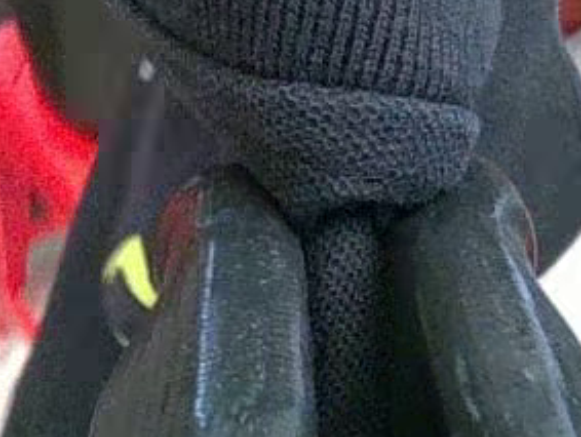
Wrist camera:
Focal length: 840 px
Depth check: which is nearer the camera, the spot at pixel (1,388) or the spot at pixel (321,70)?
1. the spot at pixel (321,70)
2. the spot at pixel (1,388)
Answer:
1
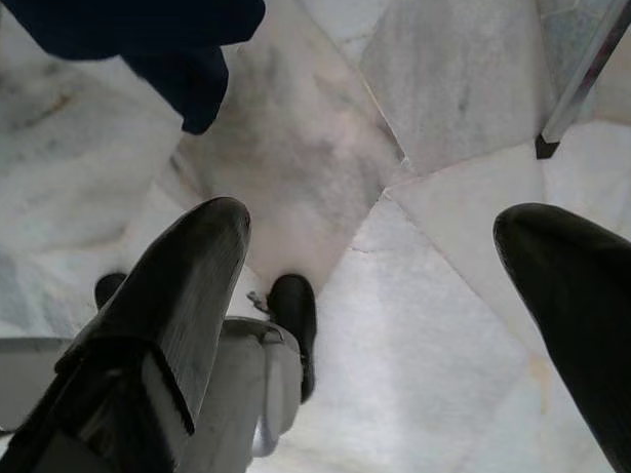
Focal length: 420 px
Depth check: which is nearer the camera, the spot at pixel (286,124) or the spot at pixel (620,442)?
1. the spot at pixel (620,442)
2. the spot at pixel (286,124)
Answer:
1
